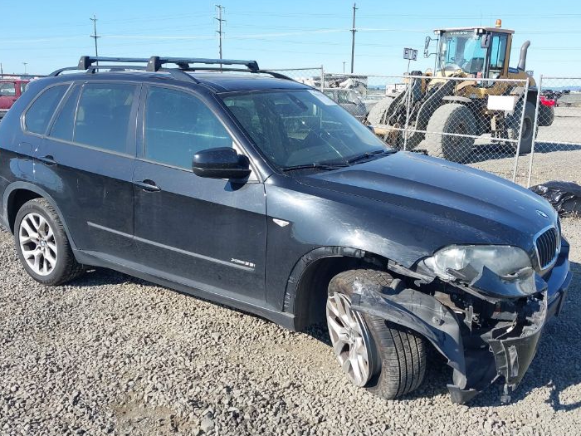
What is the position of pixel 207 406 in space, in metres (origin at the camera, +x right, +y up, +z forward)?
(-0.47, -1.08, 3.36)

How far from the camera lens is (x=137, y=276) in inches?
176

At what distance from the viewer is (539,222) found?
3590 millimetres

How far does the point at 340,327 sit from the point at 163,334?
142cm

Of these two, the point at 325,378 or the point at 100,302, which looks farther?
the point at 100,302

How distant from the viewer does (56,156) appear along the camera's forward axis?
474 centimetres

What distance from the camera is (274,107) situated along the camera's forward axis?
14.2 feet

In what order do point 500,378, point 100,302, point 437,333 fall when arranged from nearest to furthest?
point 437,333 < point 500,378 < point 100,302

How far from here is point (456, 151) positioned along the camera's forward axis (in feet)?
45.1

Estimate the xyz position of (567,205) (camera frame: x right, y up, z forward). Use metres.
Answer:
(3.70, 0.17, 7.78)

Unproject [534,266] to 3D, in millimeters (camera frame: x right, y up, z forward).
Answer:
(1391, -280, 3328)

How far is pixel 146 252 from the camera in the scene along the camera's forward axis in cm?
431

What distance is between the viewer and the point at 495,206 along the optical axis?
3593 millimetres

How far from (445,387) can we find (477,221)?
1.09 meters

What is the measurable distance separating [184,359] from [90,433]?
89 centimetres

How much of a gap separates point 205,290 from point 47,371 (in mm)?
1117

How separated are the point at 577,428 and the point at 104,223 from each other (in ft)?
11.3

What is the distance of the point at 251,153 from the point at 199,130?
51 cm

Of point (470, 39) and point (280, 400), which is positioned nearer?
point (280, 400)

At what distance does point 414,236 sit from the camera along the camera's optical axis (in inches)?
125

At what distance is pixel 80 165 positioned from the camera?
180 inches

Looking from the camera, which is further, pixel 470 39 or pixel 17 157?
pixel 470 39

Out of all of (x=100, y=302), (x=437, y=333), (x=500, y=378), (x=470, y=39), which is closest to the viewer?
(x=437, y=333)
